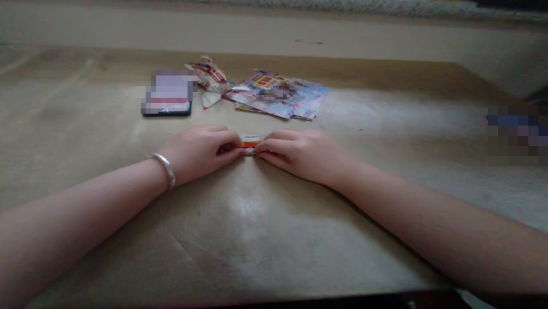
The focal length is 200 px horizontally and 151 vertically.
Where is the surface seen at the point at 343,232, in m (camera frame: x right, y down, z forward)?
(0.073, 0.111, 0.251)

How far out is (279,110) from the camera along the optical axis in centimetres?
36.0

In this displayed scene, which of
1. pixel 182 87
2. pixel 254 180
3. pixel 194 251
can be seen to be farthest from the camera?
pixel 182 87

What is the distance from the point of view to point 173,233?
20.7 centimetres

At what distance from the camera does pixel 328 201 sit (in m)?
0.271

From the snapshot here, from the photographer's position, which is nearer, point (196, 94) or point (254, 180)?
point (254, 180)

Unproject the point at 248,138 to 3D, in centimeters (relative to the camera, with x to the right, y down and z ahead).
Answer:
(-3.9, -3.3, 30.0)

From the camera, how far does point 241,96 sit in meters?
0.368

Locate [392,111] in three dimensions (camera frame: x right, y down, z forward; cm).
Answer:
(22.2, -11.3, 42.1)

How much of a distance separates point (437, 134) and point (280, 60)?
367mm

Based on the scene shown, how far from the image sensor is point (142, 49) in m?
0.412

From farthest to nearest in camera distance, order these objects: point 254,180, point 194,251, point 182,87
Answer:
point 182,87 > point 254,180 > point 194,251

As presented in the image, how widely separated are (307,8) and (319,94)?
233 mm

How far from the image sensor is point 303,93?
1.333 feet

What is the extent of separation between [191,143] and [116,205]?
0.344ft

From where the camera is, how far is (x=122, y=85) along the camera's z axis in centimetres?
32.5

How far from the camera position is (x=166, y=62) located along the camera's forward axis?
394 millimetres

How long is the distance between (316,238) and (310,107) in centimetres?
27.3

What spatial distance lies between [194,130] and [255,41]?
41.3 centimetres

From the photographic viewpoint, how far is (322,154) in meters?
0.235

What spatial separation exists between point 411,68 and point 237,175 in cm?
54.3

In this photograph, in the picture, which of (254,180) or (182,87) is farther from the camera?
(182,87)
